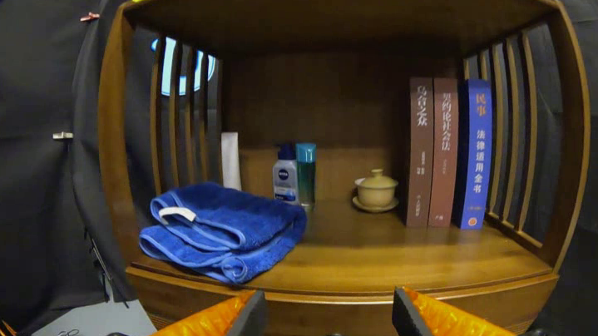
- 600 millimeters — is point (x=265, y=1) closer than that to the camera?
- Yes.
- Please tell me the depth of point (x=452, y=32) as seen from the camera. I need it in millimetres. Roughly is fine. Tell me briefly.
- Around 347 millimeters.
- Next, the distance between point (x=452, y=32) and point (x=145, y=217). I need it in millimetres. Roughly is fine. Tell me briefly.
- That's roughly 1299 millimeters.
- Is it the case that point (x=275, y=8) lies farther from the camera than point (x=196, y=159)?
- No.
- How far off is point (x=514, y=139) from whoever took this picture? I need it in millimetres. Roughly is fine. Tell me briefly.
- I'd say 324 millimeters.
